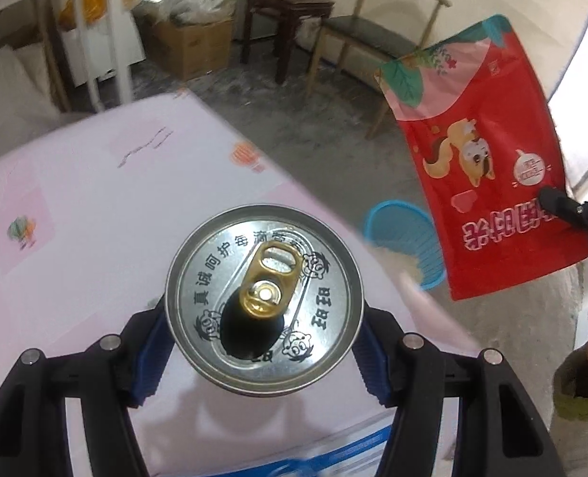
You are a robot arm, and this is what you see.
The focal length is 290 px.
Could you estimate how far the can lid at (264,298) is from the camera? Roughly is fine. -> 8 cm
